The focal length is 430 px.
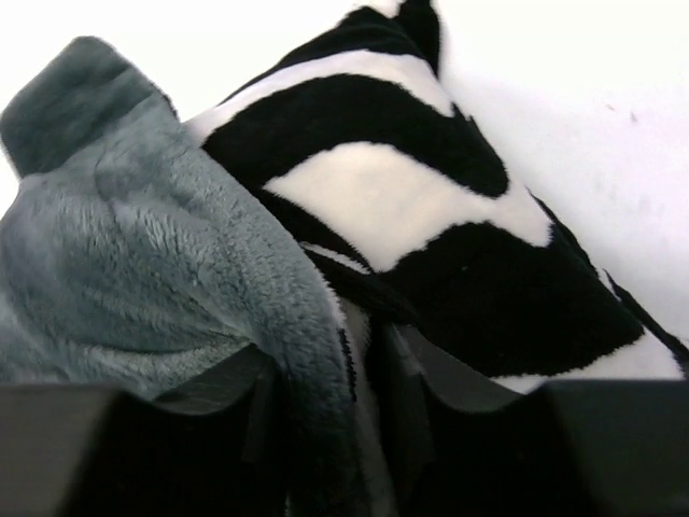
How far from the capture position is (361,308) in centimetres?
12.7

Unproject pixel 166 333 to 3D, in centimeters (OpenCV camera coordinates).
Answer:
(-5.0, 2.2, 12.1)

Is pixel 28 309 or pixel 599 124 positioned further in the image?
pixel 599 124

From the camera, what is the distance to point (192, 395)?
7.2 centimetres

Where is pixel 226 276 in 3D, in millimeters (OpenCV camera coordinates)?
(-29, 5, 106)

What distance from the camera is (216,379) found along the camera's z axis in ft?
0.27

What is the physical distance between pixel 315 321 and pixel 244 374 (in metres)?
0.02

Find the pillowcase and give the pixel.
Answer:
(130, 270)

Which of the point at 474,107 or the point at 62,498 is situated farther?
the point at 474,107

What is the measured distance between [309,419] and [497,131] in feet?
0.87

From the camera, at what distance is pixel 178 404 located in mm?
66

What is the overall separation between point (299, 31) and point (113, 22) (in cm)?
17.2

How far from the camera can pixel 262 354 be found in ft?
0.32

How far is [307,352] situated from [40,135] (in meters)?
0.13

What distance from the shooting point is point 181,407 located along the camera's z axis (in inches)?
2.50

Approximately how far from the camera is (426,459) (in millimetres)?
69

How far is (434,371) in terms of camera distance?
87 mm

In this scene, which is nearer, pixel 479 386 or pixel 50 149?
pixel 479 386
